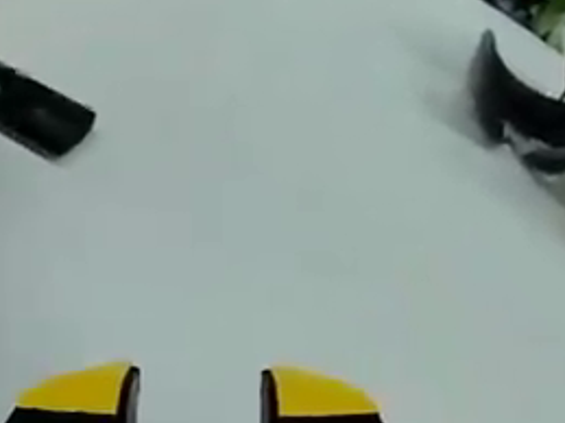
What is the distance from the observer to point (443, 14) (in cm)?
70.6

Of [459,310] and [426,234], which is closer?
[459,310]

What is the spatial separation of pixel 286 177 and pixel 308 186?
15 millimetres

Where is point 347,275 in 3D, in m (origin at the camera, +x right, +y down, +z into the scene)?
(0.037, 0.037, 0.258)

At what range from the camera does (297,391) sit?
9.8 cm

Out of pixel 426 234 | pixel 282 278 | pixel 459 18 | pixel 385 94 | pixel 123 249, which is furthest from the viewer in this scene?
pixel 459 18

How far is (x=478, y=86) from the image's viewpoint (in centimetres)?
40.9

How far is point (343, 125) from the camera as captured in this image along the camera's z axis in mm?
354

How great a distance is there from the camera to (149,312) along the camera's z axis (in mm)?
199

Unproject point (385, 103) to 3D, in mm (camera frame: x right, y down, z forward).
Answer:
(95, -94, 403)

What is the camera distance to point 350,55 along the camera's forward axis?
1.455 ft

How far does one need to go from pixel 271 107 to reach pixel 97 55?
0.135 metres

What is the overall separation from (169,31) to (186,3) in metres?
0.066

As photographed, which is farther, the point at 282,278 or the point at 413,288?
the point at 413,288

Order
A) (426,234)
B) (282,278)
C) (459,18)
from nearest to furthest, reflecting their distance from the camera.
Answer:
(282,278)
(426,234)
(459,18)

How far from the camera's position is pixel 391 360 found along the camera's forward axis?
0.232 metres

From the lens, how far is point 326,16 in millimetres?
491

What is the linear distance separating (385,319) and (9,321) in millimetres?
188

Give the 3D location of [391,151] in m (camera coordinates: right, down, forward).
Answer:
(0.087, -0.045, 0.356)

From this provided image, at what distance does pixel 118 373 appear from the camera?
0.317 feet

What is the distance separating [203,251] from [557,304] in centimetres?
28.3

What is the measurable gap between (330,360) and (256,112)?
18.4 centimetres

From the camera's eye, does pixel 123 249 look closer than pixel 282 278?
Yes
